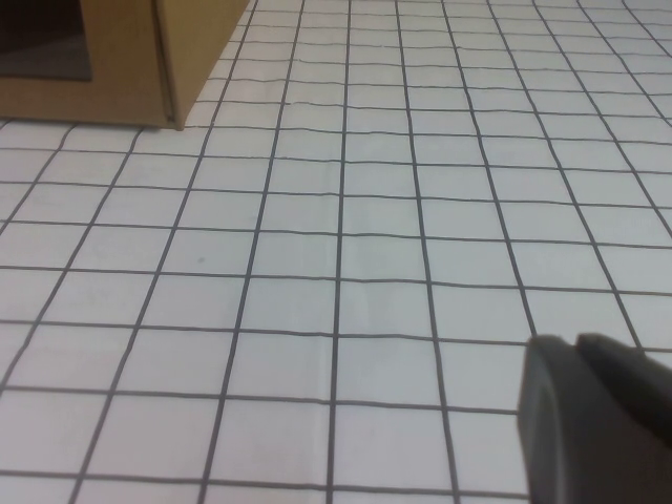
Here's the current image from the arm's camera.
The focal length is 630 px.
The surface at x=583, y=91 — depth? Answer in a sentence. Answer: The z-distance from the camera to the surface at x=583, y=91 is 51.0 cm.
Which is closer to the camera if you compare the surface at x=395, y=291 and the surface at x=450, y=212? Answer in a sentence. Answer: Between the surface at x=395, y=291 and the surface at x=450, y=212, the one more in the foreground is the surface at x=395, y=291.
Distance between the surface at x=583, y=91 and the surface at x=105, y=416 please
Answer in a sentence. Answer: The distance of the surface at x=583, y=91 from the surface at x=105, y=416 is about 43.2 cm.
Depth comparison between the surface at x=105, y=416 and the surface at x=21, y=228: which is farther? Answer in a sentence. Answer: Between the surface at x=21, y=228 and the surface at x=105, y=416, the one that lies farther from the camera is the surface at x=21, y=228.
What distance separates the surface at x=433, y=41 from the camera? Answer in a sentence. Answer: From where the picture was taken, the surface at x=433, y=41 is about 58.9 cm away.
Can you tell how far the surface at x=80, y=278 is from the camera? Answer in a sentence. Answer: From the lens, the surface at x=80, y=278 is about 33.4 cm away.
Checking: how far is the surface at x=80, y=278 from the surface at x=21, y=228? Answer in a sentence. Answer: The real-world distance between the surface at x=80, y=278 and the surface at x=21, y=228 is approximately 6.4 cm.
